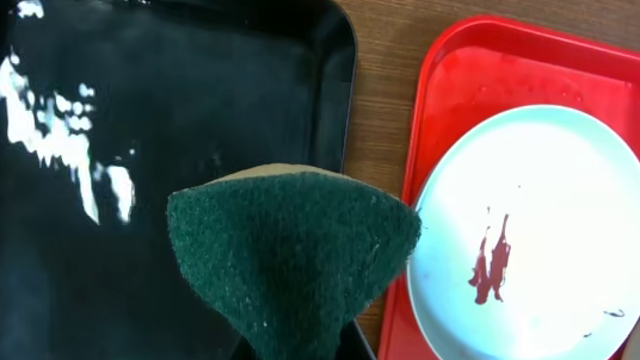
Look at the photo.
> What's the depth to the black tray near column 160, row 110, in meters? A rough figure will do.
0.20 meters
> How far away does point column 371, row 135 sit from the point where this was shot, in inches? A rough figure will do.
9 inches
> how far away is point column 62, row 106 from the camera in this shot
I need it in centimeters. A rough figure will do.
19 centimeters
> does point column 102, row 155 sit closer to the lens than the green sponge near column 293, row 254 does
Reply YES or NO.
NO
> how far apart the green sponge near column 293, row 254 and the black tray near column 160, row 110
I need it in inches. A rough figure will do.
6 inches
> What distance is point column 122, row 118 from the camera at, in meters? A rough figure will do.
0.20 meters
